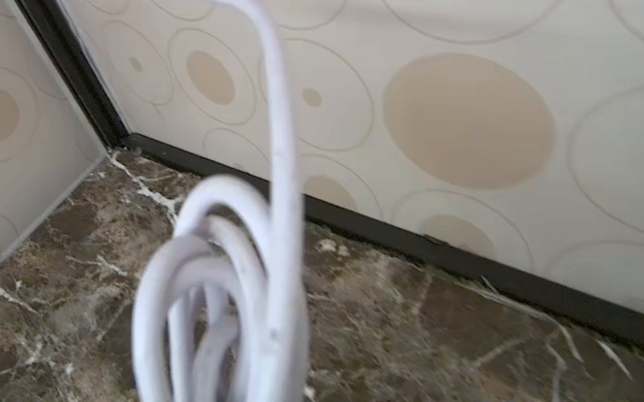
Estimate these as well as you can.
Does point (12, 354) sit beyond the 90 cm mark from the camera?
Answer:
No
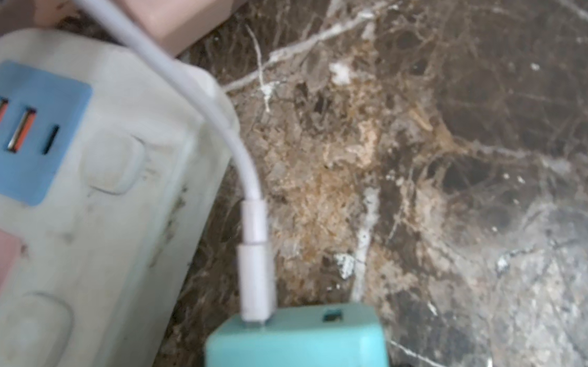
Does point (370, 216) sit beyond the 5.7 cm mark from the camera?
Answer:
Yes
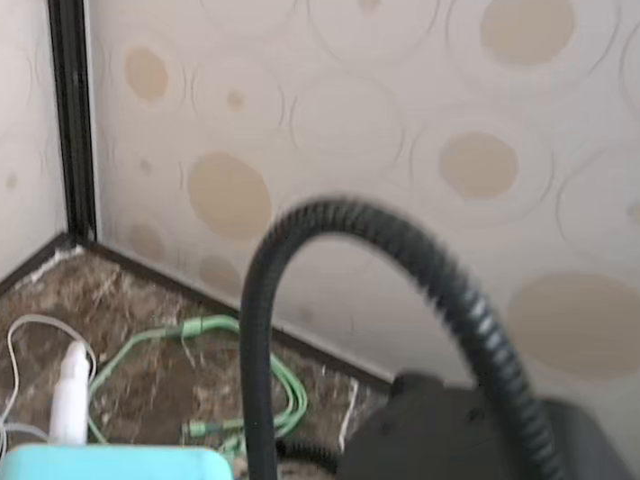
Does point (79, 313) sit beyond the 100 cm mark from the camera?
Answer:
No
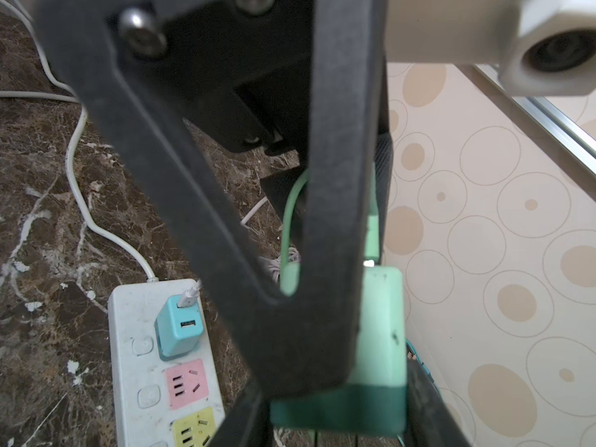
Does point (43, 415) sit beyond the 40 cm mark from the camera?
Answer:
No
